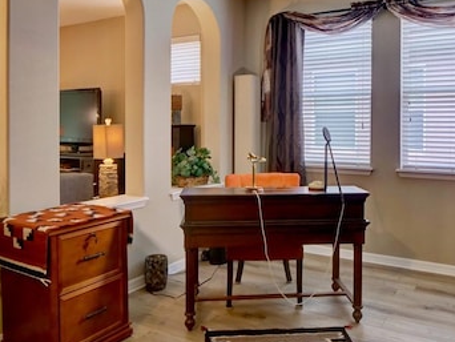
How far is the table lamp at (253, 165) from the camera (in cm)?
270.9
